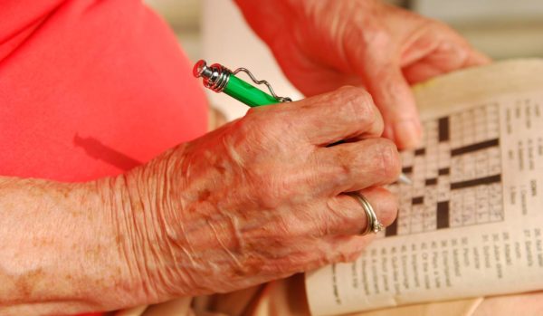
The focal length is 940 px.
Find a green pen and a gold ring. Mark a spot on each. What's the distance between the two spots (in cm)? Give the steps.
Green pen: pixel (243, 89), depth ≈ 46.4 cm
Gold ring: pixel (369, 214), depth ≈ 45.4 cm
Offset across the image ≈ 8.7 cm
Depth offset = 46.4 - 45.4 = 1.0 cm
Straight-line distance = √(offset across the image² + depth offset²) = √(8.7² + 1.0²) = 8.8 cm
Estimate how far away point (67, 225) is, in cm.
45.5
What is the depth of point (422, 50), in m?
0.619
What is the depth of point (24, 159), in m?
0.483
